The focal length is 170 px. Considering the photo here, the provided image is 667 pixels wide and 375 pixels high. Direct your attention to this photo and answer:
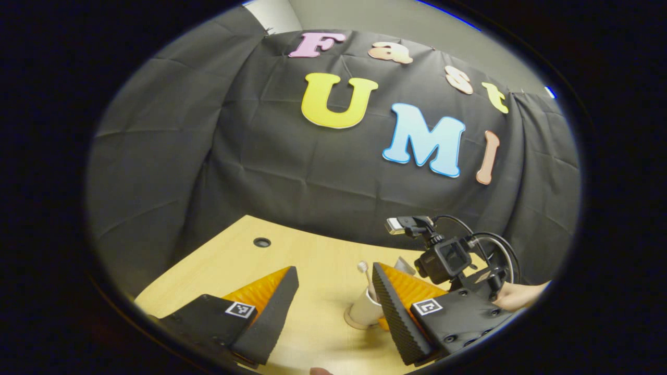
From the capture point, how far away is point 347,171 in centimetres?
74.5

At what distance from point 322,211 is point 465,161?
0.820 m

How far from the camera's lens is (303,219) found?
0.801m

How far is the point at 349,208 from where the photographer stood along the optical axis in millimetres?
774

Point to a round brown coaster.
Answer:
(350, 323)

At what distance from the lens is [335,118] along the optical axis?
2.307ft

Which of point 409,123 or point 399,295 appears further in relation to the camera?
point 409,123

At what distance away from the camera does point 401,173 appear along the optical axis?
722 mm

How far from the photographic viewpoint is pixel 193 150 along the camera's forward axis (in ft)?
2.086

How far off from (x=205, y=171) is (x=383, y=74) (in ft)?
3.856

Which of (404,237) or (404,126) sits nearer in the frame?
(404,126)

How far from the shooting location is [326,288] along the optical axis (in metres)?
0.386

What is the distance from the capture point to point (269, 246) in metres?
0.525

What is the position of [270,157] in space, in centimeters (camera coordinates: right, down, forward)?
(-29.7, -19.2, 75.1)

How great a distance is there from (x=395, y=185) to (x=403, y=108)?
0.434m

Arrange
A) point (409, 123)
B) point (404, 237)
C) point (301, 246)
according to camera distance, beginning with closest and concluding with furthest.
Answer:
point (301, 246) < point (409, 123) < point (404, 237)

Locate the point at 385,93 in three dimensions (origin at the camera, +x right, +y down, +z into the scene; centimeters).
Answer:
(26.2, -54.8, 65.2)

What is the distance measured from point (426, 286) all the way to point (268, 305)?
0.109 m
